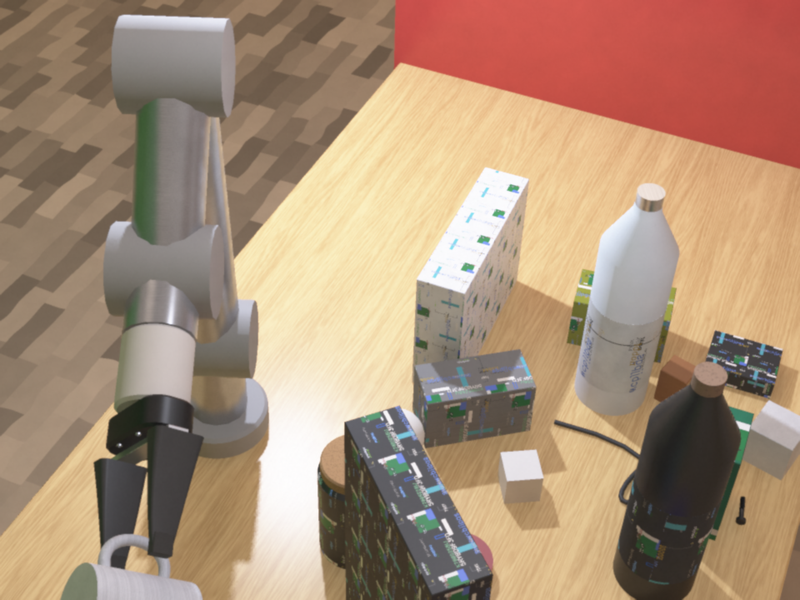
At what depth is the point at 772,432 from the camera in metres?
1.397

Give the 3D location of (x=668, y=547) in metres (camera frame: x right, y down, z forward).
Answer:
(0.269, 0.247, 1.218)

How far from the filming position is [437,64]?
2.017m

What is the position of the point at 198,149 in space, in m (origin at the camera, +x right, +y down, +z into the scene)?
(-0.181, -0.135, 1.092)

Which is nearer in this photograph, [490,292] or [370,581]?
[370,581]

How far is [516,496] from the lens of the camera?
1.373 m

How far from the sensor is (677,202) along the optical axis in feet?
5.874

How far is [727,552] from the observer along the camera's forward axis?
1.341 metres

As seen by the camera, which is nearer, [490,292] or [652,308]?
[652,308]

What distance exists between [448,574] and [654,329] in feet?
1.768

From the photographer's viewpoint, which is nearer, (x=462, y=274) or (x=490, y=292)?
(x=462, y=274)

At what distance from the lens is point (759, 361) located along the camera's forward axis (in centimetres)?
152.0

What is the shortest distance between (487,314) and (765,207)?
0.517 metres

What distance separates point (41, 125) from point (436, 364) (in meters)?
2.130

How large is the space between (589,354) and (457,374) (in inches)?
6.31

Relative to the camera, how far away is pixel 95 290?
277.3 centimetres

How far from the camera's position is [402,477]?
1.024m
